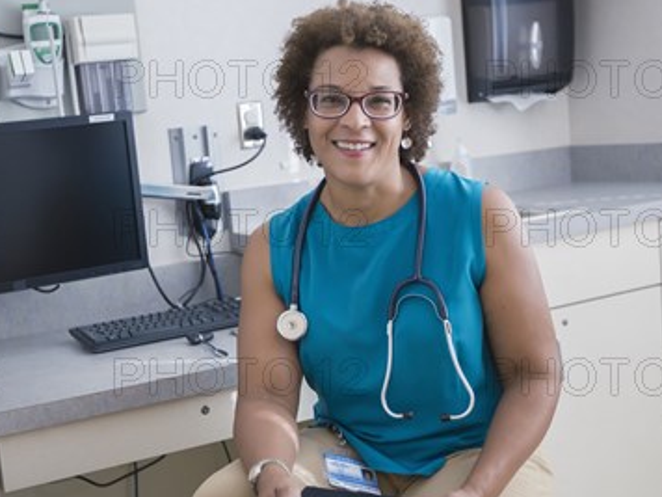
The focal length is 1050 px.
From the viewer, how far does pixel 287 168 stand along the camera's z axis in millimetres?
2632

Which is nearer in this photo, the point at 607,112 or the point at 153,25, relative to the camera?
the point at 153,25

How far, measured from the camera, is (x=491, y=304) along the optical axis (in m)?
1.66

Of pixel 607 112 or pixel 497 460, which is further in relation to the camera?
pixel 607 112

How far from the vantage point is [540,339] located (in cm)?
164

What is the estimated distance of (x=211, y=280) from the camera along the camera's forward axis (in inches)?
99.3

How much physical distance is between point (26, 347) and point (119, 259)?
10.6 inches

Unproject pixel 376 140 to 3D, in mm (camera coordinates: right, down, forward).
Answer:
(73, -172, 1684)

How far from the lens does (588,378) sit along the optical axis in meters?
2.41

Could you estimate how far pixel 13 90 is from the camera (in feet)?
7.26

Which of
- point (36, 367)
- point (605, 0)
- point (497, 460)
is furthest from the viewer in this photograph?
point (605, 0)

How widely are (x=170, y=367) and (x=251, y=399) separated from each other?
0.22 meters

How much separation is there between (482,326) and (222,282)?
0.99 m

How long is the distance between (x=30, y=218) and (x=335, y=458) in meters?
0.85

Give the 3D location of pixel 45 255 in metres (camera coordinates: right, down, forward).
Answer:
(-0.58, 0.02, 2.12)

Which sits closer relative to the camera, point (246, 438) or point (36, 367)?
point (246, 438)

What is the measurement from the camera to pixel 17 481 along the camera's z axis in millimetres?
1750

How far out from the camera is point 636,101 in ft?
9.66

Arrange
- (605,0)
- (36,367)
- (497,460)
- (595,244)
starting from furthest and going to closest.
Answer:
(605,0) > (595,244) > (36,367) > (497,460)

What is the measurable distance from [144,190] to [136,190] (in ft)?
0.46

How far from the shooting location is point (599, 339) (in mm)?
2418

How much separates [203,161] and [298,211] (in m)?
0.75

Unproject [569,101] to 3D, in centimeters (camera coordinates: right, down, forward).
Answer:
(71, -43, 313)
